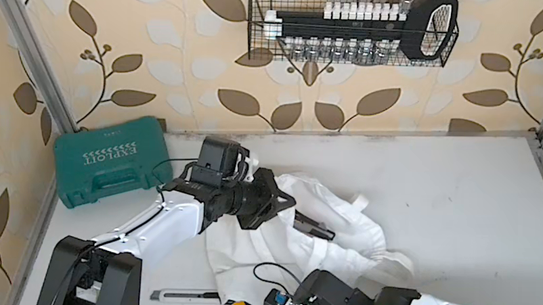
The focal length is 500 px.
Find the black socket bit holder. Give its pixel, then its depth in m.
(339, 32), 0.873 m
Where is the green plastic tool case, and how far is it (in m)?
(122, 157), 1.119 m
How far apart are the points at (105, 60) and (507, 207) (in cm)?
94.6
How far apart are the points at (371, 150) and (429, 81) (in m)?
0.210
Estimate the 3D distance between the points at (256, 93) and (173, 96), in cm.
19.7
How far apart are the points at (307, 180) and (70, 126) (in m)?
0.659
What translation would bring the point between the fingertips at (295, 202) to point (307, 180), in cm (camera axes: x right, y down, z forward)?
2.1, -4.1, 0.3
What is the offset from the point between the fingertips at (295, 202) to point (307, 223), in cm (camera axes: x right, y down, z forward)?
2.6, 4.5, 8.3
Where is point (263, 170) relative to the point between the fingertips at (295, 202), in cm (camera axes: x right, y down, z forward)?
-5.7, -5.7, -7.9
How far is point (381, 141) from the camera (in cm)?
122.3
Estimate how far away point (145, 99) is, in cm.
119.2
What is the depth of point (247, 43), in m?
0.862
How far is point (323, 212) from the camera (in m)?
1.001
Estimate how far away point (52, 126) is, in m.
1.202
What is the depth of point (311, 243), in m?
0.855
